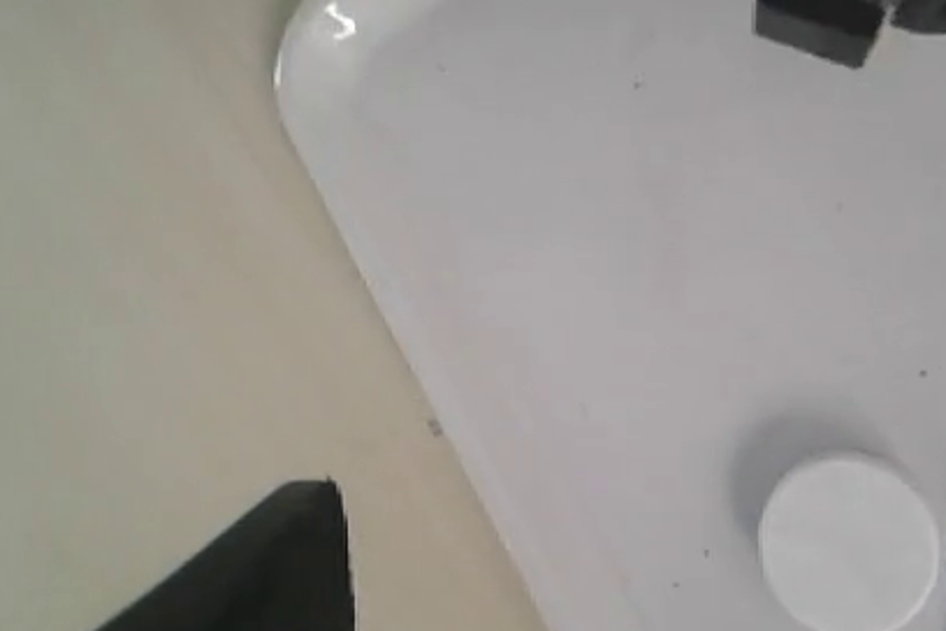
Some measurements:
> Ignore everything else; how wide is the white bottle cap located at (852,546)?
43 millimeters.
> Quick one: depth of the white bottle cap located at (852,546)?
270 millimeters.
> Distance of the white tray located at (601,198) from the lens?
301 millimeters.
